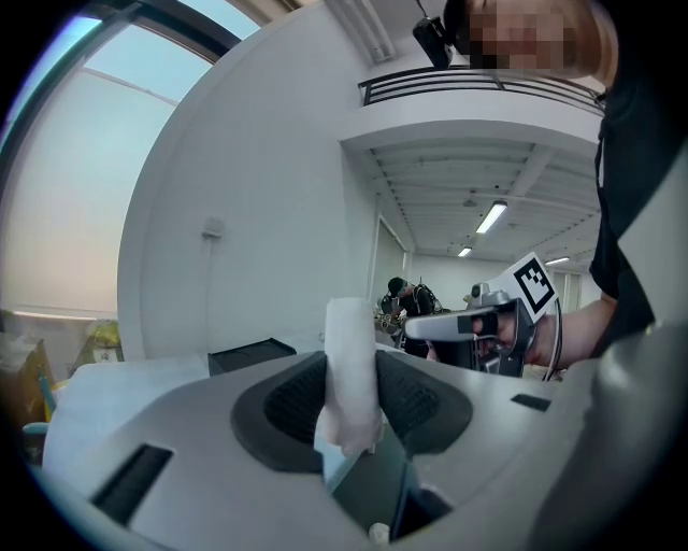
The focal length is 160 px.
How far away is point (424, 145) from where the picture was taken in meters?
1.51

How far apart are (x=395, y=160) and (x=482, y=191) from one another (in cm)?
147.3

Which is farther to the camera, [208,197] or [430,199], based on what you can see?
[430,199]

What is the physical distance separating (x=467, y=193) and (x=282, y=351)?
10.270 feet

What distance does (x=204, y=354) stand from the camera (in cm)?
57.5

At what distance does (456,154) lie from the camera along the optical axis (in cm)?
147.3

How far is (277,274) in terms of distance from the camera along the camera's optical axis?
3.179 ft

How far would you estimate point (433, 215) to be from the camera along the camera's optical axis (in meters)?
3.21

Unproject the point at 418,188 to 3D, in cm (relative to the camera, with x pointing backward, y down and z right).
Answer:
(-240.0, -141.0, 120.7)

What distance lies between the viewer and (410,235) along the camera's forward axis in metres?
4.59

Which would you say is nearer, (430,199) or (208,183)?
(208,183)

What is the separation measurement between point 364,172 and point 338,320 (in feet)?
7.67

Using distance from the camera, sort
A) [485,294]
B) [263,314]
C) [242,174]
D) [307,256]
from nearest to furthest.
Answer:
[485,294] → [242,174] → [263,314] → [307,256]

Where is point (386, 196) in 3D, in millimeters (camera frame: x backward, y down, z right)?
(-2700, -1377, 718)

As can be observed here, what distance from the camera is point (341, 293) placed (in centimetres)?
170.8

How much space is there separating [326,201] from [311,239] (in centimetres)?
38.9

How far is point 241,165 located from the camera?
25.83 inches
